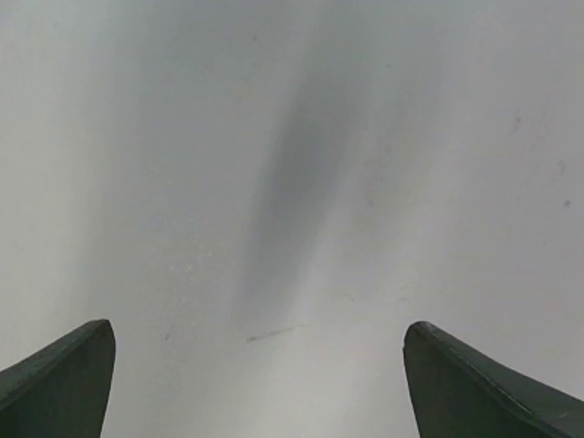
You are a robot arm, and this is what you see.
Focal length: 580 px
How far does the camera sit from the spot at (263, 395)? 27.1 cm
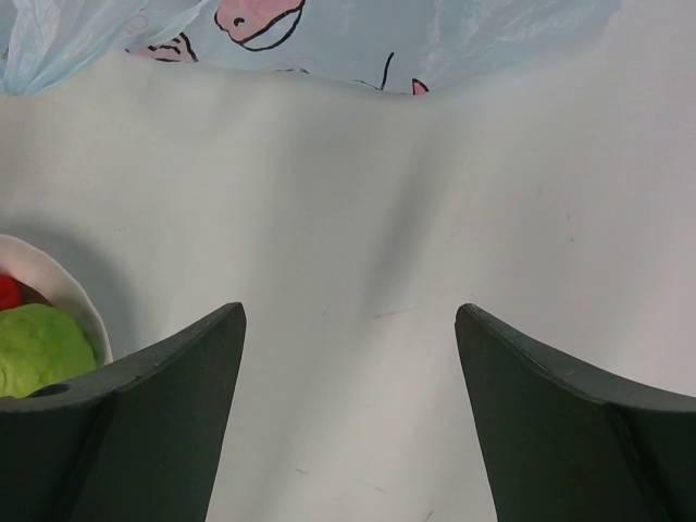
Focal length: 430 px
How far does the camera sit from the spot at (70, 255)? 34.3 cm
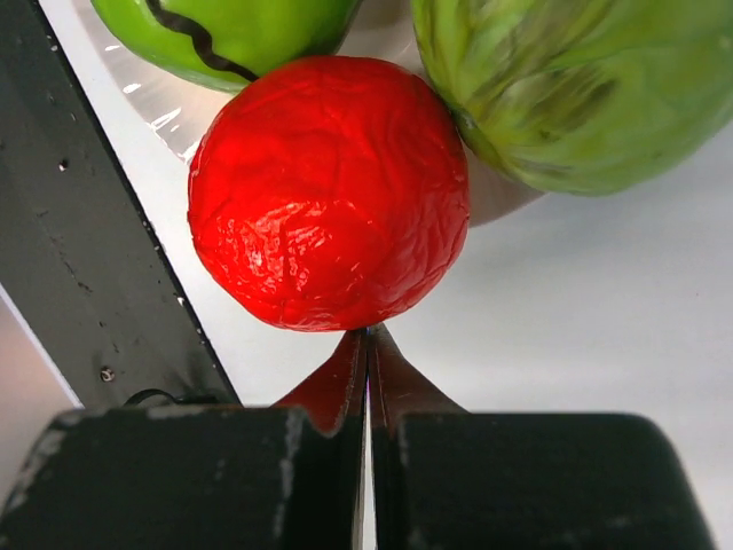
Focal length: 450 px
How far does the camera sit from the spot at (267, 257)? 10.1 cm
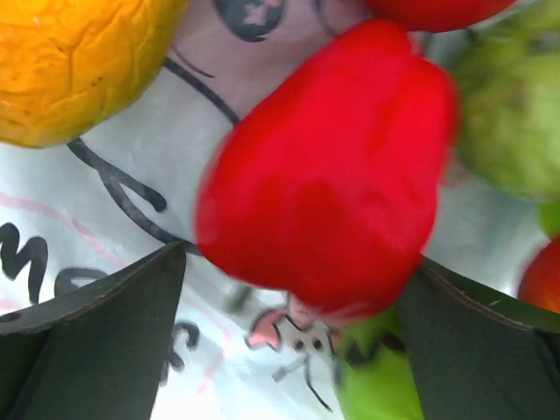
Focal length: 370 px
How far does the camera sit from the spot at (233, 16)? 12.3 cm
